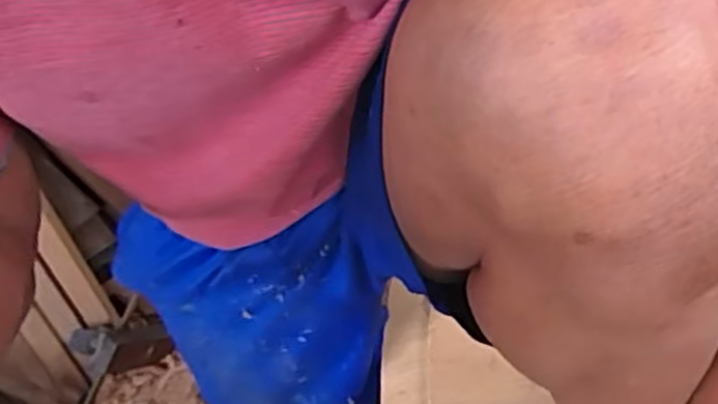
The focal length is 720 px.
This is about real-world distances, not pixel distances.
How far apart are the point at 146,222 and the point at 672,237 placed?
0.494 m

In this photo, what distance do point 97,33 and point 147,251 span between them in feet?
1.160

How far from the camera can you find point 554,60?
6.95 inches

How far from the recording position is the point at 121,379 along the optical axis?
140.0 centimetres

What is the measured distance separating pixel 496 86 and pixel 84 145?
0.225m

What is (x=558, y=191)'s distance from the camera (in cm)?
18.8

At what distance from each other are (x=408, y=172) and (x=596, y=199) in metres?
0.083

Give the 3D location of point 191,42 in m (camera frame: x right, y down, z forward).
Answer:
(-0.060, -0.060, 0.277)

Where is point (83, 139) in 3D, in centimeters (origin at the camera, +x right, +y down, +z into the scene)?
(-11.6, -2.9, 33.8)

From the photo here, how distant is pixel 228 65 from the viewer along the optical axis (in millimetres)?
292

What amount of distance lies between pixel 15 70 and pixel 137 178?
11.3 cm

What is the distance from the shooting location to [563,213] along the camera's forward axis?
192 mm

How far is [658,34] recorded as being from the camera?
175 millimetres

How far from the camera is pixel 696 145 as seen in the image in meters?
0.176

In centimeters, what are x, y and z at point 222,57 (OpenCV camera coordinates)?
(-5.0, -5.7, 28.8)

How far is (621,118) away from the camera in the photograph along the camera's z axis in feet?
0.577

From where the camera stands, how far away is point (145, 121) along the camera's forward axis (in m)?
0.325

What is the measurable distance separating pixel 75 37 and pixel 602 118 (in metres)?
0.186
